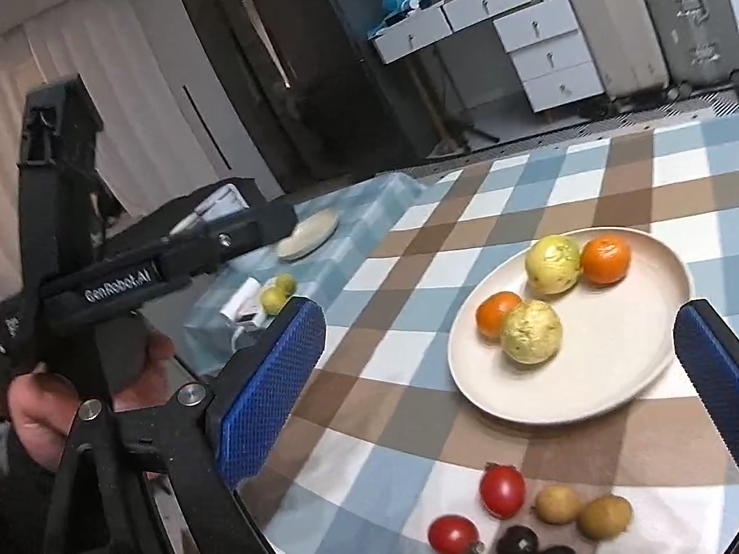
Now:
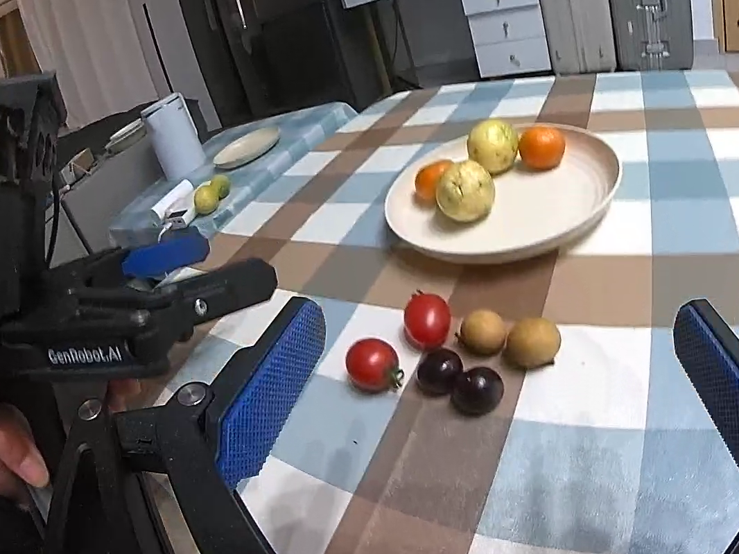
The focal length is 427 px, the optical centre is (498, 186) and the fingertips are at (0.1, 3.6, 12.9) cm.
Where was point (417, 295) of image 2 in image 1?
[491, 467]
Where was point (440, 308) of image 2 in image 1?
[514, 480]
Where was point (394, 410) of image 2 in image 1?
out of view
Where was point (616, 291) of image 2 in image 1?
[690, 445]
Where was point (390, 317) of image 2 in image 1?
[466, 477]
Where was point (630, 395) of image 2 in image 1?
out of view
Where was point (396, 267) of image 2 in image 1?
[468, 418]
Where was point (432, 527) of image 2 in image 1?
out of view
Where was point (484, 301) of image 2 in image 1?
[557, 462]
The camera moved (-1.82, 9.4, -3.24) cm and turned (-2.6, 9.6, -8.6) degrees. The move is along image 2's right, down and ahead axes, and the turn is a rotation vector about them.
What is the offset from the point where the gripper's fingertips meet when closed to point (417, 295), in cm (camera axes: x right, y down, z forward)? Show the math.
Match in image 1: (491, 467)
Lens distortion: too large to triangulate
Estimated depth ≈ 25.8 cm
Right of the camera ≈ -5.1 cm
Down from the camera ≈ 6.8 cm
From the fingertips = (right, down, depth) − fingertips = (-5.1, 6.8, 25.8) − (0.1, 3.6, 12.9) = (-5.2, 3.2, 12.9) cm
If I closed now, would that point be between the fingertips? no
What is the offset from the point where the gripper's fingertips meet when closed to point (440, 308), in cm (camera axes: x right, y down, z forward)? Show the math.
Match in image 1: (514, 480)
Lens distortion: too large to triangulate
Estimated depth ≈ 25.0 cm
Right of the camera ≈ -3.5 cm
Down from the camera ≈ 7.4 cm
From the fingertips = (right, down, depth) − fingertips = (-3.5, 7.4, 25.0) − (0.1, 3.6, 12.9) = (-3.6, 3.8, 12.1) cm
If I closed now, would that point be between the fingertips? no
